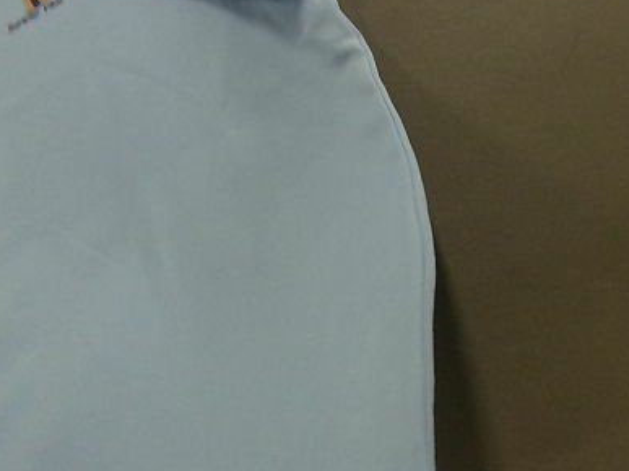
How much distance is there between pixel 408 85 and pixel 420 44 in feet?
0.08

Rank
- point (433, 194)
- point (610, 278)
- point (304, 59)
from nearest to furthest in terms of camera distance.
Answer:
point (610, 278) → point (433, 194) → point (304, 59)

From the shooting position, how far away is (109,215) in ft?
1.32

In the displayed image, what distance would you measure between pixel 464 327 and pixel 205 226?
0.454 ft

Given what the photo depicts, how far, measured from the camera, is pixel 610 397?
329mm

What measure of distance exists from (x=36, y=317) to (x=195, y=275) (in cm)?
8.6

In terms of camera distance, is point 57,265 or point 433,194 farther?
point 57,265

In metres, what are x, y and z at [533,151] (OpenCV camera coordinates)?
(0.108, -0.041, 0.360)

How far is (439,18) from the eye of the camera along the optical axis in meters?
0.39

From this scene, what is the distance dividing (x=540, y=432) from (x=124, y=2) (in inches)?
12.73

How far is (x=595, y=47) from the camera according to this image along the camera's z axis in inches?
14.14

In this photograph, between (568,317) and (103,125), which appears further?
(103,125)

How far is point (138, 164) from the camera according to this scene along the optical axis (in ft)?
1.34

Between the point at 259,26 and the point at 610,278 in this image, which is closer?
the point at 610,278

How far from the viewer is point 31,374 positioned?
38.9 cm

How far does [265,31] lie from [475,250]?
0.550 ft

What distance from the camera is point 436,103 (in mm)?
381

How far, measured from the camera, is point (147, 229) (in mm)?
395

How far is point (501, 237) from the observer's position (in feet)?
1.17

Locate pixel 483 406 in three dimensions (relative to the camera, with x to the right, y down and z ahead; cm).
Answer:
(7.8, 7.9, 34.5)

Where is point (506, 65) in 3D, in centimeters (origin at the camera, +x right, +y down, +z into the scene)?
(9.8, -8.7, 37.3)

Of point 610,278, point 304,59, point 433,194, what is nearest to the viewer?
point 610,278

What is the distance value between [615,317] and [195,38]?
0.872 feet
